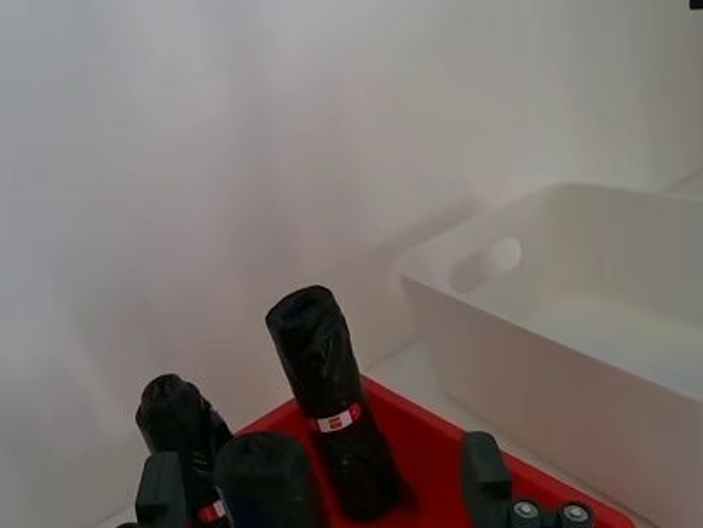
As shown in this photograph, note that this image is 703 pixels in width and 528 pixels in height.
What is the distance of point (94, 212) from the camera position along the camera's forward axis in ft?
1.559

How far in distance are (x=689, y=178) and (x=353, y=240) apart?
0.483 meters

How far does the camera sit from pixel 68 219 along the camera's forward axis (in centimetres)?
46.6

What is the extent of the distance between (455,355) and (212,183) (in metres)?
0.225

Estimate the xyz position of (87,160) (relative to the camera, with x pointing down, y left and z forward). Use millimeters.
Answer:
(-73, 185, 465)

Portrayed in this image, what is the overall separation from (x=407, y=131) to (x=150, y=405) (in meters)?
0.358

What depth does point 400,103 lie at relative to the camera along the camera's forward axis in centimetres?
60.3

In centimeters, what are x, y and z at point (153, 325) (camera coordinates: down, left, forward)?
(4.7, 15.2, 51.7)

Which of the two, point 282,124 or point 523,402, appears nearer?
point 523,402

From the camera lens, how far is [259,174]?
0.542 metres

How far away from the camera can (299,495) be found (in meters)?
0.284

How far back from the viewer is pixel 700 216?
51.6cm

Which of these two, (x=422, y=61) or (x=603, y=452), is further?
(x=422, y=61)

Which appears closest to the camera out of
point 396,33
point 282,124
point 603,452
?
point 603,452

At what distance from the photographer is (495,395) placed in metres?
0.496

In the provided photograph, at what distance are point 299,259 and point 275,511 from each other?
0.317m

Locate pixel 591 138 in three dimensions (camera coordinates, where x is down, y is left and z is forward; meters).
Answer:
(-0.134, -0.254, 0.746)

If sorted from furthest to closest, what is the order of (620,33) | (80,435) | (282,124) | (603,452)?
(620,33), (282,124), (80,435), (603,452)

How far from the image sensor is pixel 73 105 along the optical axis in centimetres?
45.2

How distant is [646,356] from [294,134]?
32.7 cm

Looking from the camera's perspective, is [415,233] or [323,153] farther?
[415,233]

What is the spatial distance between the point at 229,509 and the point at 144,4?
350 mm

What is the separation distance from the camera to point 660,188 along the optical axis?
32.63 inches
